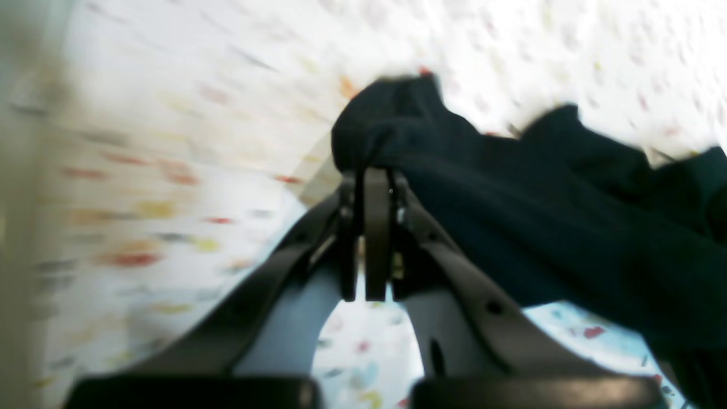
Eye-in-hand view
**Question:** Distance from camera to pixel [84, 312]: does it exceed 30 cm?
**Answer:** nope

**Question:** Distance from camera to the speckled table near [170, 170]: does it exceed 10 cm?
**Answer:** yep

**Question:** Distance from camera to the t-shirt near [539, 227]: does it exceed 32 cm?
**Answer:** nope

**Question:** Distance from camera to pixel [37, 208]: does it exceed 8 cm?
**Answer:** yep

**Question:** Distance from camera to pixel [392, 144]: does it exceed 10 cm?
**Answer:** yep

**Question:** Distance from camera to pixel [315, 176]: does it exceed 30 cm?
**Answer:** nope

